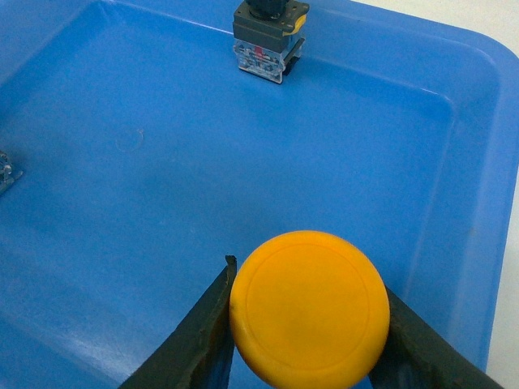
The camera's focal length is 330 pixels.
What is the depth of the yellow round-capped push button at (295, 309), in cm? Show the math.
Physical size ≈ 3.7 cm
Opposite edges: (230, 309), (388, 309)
Size in the image = 388 - 230 = 158 px
Depth = focal length · physical size / size in the image = 330 · 3.7 / 158 = 7.7 cm
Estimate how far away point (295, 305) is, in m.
0.08
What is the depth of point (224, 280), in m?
0.09
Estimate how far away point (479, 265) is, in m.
0.12
